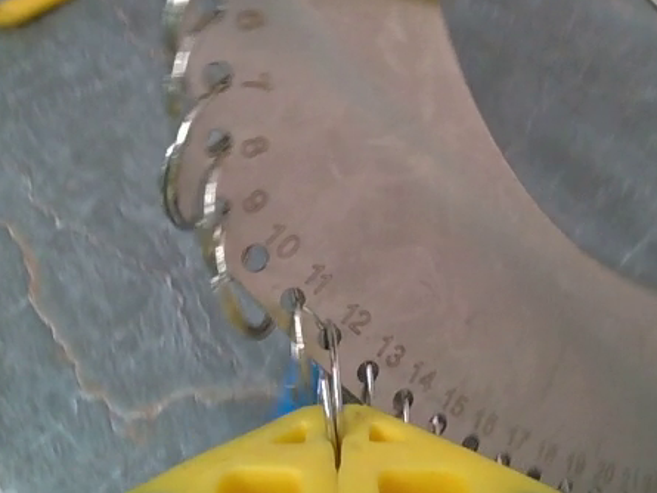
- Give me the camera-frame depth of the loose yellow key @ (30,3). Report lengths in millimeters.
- 281 mm
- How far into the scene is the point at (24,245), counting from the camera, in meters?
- 0.204 m
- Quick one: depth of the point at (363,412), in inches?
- 3.5 in
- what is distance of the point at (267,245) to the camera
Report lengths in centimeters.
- 9.7 cm
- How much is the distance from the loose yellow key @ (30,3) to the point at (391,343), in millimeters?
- 274 mm
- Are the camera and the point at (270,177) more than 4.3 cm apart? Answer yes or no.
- Yes
